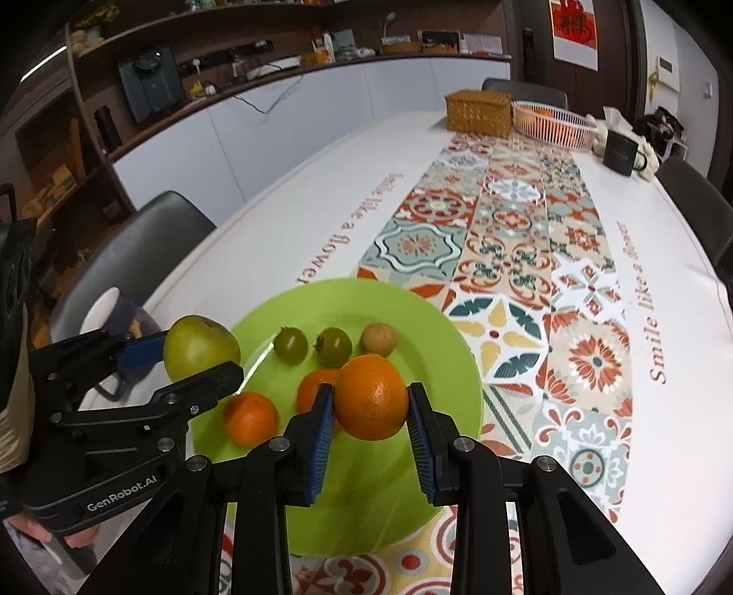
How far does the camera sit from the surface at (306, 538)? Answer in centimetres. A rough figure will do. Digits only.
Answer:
12
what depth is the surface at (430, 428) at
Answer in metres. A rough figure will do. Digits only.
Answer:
0.08
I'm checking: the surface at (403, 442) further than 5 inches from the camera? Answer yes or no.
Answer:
yes
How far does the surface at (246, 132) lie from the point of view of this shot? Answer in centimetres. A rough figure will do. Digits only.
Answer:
84
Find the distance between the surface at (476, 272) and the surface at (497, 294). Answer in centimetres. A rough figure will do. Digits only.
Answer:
3
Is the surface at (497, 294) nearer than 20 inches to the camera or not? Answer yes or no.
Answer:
yes
